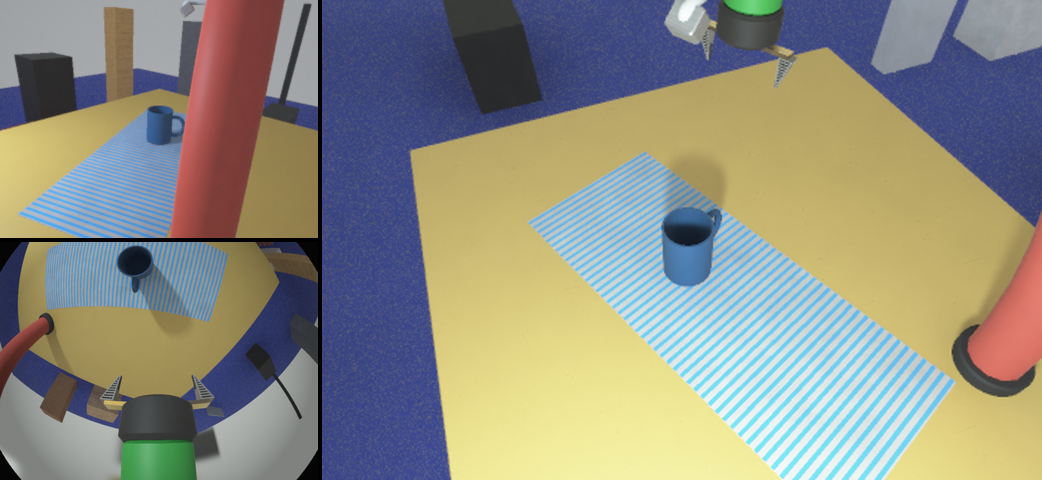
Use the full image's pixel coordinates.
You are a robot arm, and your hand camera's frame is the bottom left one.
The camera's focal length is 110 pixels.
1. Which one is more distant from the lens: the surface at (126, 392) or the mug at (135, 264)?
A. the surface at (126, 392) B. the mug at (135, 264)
A
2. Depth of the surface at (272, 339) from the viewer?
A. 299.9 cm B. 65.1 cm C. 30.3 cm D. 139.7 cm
D
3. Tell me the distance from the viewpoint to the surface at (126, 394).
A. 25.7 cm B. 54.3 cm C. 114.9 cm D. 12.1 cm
B
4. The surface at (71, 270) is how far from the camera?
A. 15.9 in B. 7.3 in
B
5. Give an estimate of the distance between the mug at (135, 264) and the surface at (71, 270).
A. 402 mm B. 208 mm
B
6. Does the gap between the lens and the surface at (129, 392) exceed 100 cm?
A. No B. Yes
A
